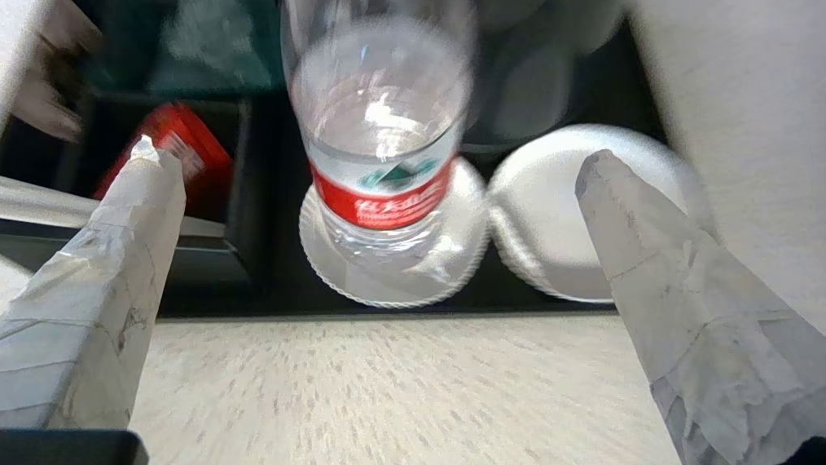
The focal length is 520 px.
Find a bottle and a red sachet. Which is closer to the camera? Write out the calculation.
Bottle: pixel (379, 11), depth ≈ 15.2 cm
Red sachet: pixel (172, 125), depth ≈ 27.6 cm
Compare the depths: 15.2 < 27.6
Closer to the camera: bottle
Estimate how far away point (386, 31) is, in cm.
15.6
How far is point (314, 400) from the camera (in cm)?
26.8
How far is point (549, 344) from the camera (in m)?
0.265
